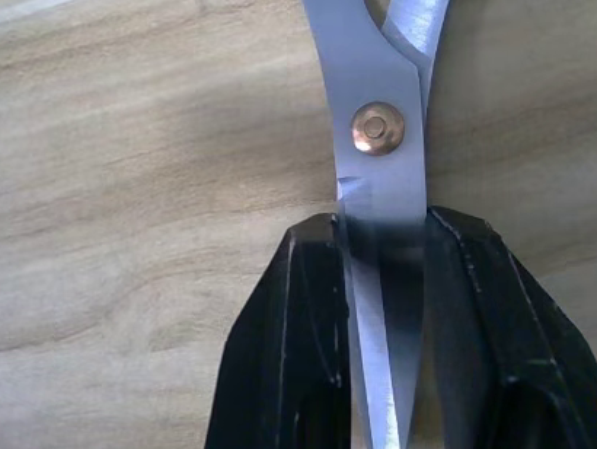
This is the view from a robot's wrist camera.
between the blue scissors at pixel (366,61) and pixel (505,343) which is further from camera
The blue scissors at pixel (366,61)
Is pixel (388,56) located more distant from the camera compared to pixel (290,371)? Write 1 for yes and 0 for no.
1
Depth reading at pixel (296,190)? A rough figure will do. Spell it out.
Twelve centimetres
Depth reading at pixel (22,175)? A rough figure will do. Spell it out.
Fourteen centimetres
depth from camera for pixel (72,8)
A rough figure will do. Spell it out.
Fourteen centimetres
what is distance of pixel (10,293) to the camera
A rough figure will do. Spell it out.
Fourteen centimetres
